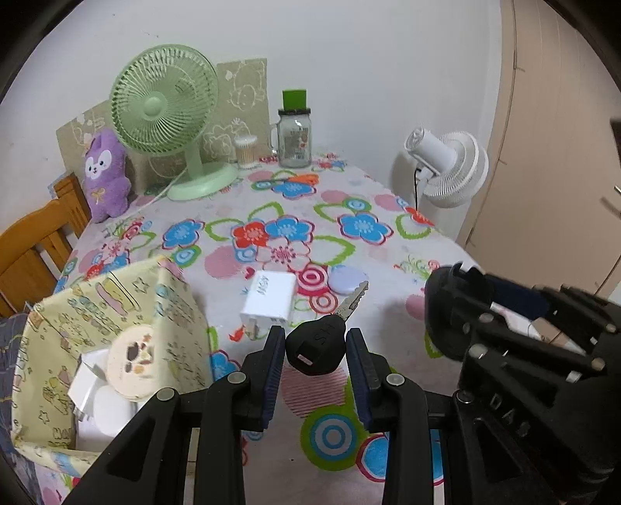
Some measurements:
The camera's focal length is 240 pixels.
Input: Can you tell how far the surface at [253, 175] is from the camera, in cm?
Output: 48.9
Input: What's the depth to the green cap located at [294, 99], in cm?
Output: 40.6
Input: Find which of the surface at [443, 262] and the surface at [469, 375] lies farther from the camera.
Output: surface at [443, 262]
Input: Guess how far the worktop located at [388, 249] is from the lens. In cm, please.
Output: 31.2
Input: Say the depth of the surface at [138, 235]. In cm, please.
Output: 34.7
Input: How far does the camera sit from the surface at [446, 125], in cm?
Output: 71.9
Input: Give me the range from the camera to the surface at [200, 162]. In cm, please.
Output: 44.2
